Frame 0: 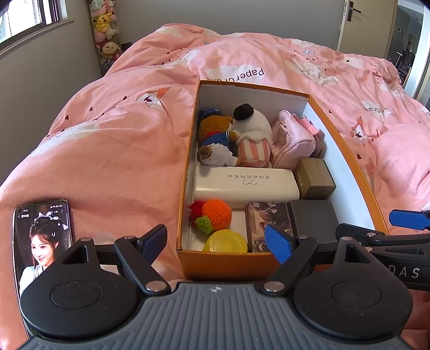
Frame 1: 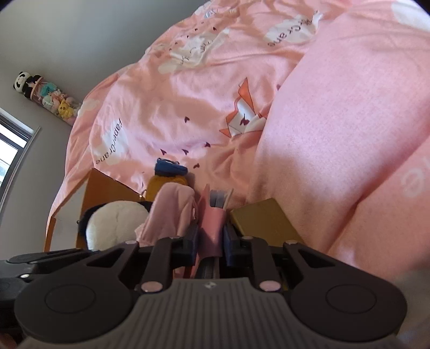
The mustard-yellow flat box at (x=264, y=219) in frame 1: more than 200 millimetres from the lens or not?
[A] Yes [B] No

[B] No

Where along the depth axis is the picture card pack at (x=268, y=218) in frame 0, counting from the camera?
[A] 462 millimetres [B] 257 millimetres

[B] 257 millimetres

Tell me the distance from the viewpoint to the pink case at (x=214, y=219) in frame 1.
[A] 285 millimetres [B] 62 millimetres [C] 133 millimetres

[C] 133 millimetres

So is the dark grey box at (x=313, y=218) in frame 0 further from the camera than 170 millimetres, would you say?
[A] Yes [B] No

[A] Yes

